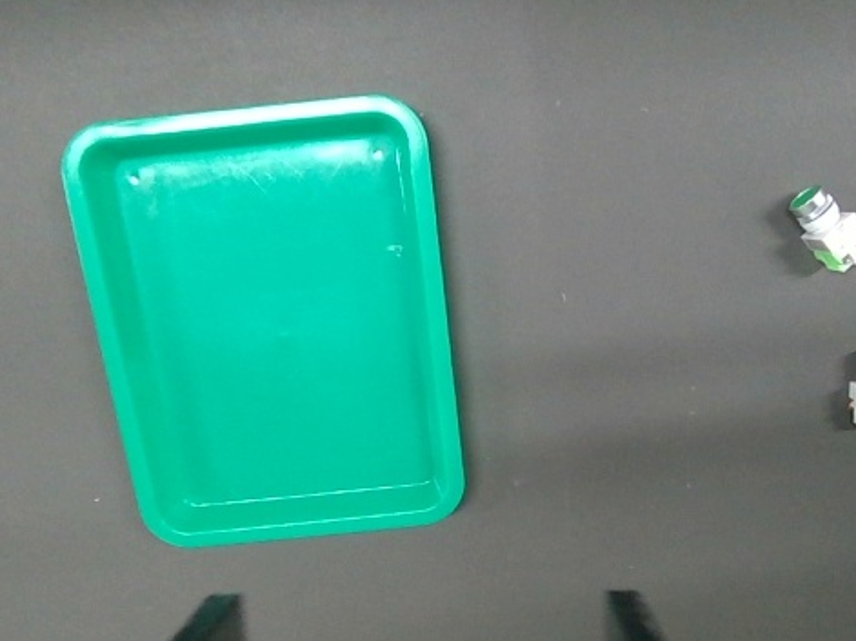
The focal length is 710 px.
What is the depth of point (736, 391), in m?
0.583
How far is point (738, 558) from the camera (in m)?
0.622
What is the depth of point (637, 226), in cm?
54.7
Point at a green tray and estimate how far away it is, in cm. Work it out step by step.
Position in the image: (260, 255)
Endpoints: (239, 110), (286, 536)
Span in pixels = √((286 − 239)² + (536 − 110)²) = 429 px
Real span ≈ 33.1 cm
Depth = focal length × real span / span in pixels = 710 × 33.1 / 429 = 54.8 cm
